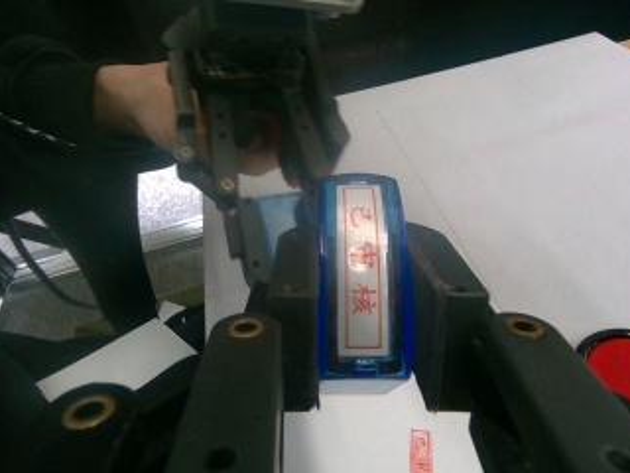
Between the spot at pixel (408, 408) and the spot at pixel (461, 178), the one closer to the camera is the spot at pixel (408, 408).
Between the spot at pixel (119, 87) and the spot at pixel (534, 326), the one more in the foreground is the spot at pixel (534, 326).
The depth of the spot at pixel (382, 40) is 110.7 cm.
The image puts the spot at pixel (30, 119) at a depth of 28.1 cm.
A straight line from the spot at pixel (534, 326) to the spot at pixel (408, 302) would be 2.6 cm long.
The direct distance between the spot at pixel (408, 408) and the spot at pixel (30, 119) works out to 30.1 cm.
